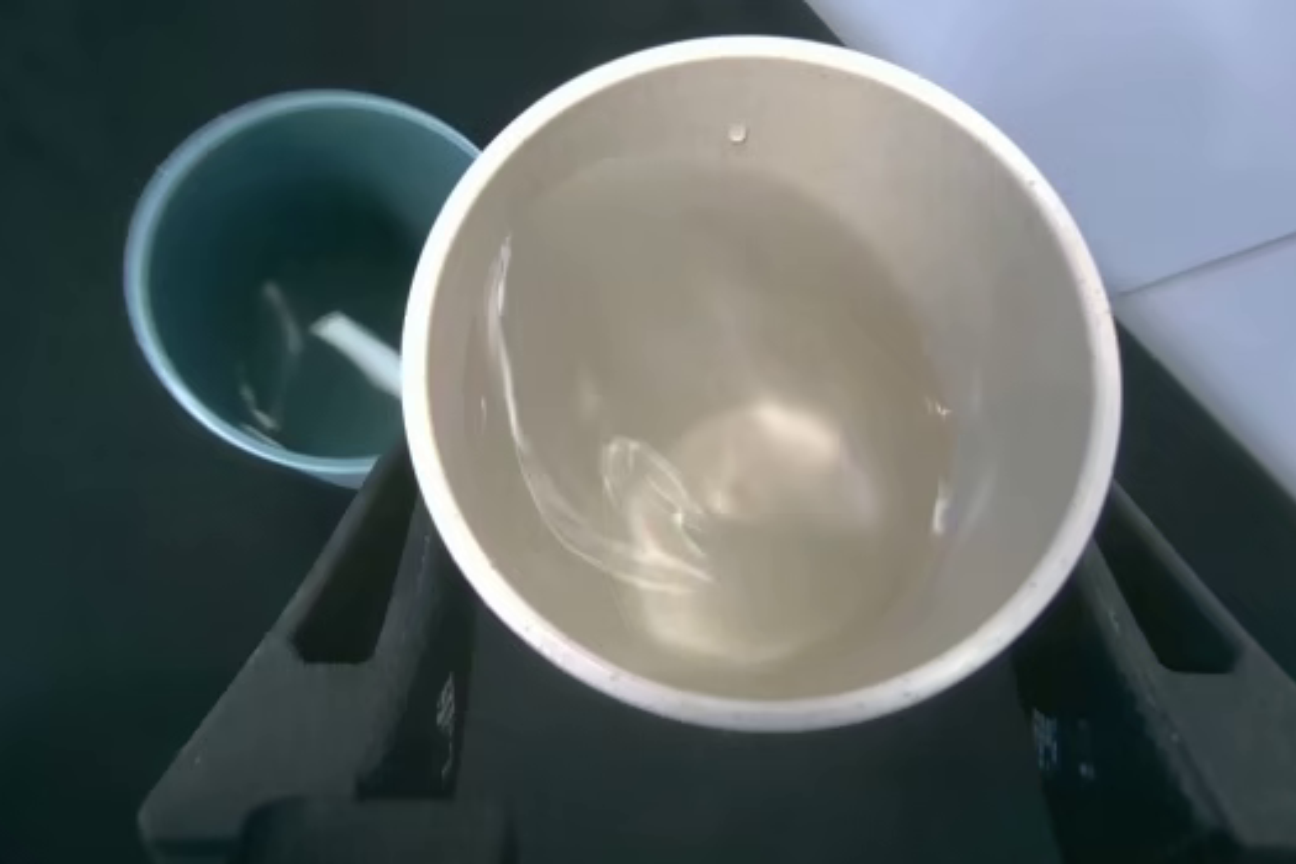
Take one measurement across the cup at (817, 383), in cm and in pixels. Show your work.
True span: about 6.9 cm
Edges: (403, 383), (1119, 383)
Apparent span = 1119 - 403 = 716 px
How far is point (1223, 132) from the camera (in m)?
0.277
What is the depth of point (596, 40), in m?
0.279
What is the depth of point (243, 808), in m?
0.062
